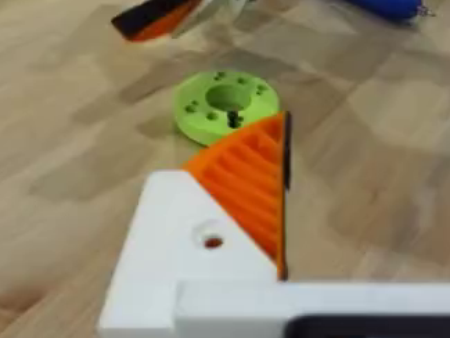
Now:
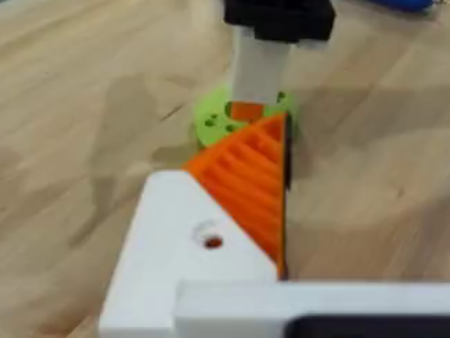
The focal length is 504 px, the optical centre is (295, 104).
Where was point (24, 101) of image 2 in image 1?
out of view
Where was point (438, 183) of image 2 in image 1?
[412, 190]
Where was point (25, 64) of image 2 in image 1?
out of view
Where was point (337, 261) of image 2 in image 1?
[309, 257]
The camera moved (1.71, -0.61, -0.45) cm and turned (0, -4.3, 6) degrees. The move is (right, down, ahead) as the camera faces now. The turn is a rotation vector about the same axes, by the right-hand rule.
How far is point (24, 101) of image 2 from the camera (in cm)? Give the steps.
Same point in image 1: out of view, so can't triangulate
Estimated depth ≈ 46.0 cm
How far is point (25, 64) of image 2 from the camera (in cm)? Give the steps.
Same point in image 1: out of view, so can't triangulate
Estimated depth ≈ 50.9 cm
